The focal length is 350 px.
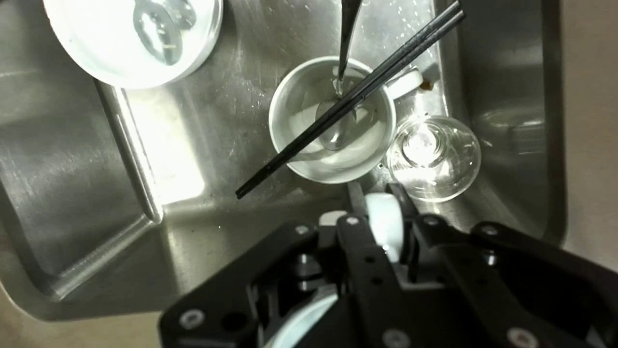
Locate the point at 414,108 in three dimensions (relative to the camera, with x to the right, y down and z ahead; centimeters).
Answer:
(10.6, -6.8, 36.2)

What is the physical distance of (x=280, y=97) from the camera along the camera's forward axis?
0.307 meters

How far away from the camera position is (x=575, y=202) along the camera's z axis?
0.187m

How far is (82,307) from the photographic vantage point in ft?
0.941

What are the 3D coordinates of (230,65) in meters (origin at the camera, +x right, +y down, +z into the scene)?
(-0.088, -0.120, 0.386)

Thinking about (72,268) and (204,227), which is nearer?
(72,268)

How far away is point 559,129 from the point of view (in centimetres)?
18.3

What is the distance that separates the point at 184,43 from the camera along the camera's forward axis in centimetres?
34.7

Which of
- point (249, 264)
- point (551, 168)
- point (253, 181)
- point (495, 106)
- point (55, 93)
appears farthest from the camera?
point (55, 93)

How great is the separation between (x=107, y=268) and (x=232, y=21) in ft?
0.920

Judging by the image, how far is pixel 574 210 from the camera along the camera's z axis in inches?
7.42

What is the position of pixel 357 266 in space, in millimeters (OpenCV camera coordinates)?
(12, 24, 95)

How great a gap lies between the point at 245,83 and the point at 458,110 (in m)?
0.224

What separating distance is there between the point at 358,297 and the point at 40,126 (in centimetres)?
36.6

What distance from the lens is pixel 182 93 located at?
40.1 cm

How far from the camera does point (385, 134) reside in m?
0.311

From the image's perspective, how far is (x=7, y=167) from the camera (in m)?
0.294

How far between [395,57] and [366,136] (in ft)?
0.346

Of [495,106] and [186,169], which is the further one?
[186,169]

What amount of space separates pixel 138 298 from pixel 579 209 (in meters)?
0.307

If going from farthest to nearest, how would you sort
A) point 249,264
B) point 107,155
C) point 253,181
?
point 107,155 > point 253,181 > point 249,264

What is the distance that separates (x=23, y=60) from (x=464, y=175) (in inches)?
16.24

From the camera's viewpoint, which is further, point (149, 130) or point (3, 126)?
point (149, 130)
